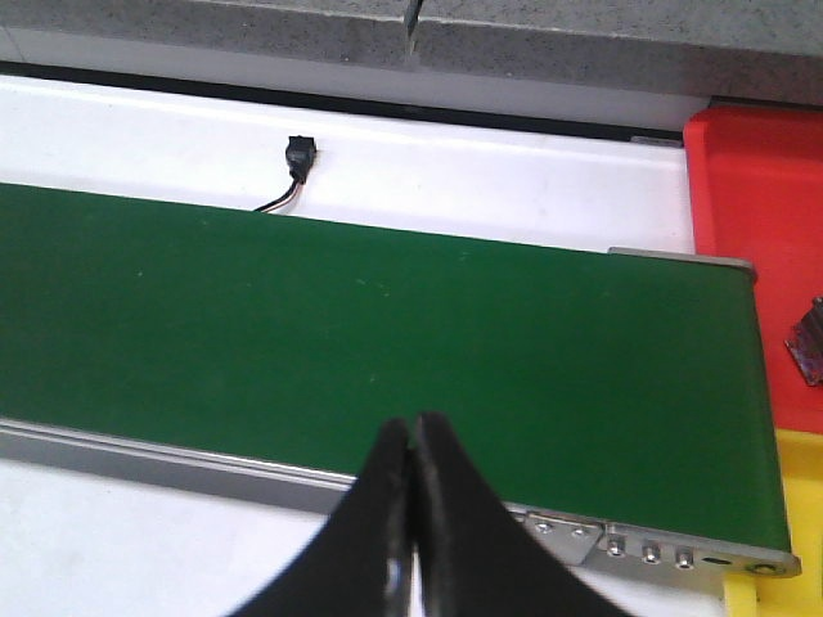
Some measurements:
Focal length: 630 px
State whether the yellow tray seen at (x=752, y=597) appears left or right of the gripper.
right

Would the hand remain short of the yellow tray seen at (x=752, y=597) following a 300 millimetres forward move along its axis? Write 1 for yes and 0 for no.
0

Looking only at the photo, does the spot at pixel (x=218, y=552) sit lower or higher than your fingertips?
lower

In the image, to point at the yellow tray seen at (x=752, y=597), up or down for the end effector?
down

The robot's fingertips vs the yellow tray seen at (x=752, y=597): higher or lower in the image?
higher

